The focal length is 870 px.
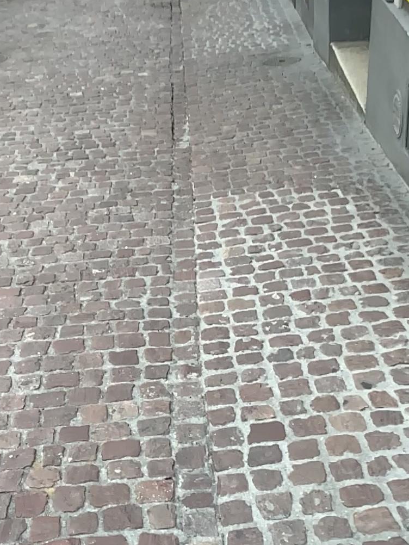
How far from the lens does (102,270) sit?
3651 mm

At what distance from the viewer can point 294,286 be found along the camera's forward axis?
3.35 m

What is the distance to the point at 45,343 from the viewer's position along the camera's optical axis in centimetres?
310

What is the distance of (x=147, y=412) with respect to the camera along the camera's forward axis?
266cm

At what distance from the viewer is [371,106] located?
474cm

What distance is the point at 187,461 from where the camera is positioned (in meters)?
2.43

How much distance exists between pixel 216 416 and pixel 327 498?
499mm

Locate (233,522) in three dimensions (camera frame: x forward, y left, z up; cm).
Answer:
(219, -7, -64)

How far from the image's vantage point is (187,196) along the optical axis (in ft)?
14.3

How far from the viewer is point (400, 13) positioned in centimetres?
415

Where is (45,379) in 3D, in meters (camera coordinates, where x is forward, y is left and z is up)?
(2.87, 0.53, -0.36)

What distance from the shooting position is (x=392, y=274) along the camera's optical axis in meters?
3.35

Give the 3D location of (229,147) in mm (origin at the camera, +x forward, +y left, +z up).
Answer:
(4961, -139, 710)
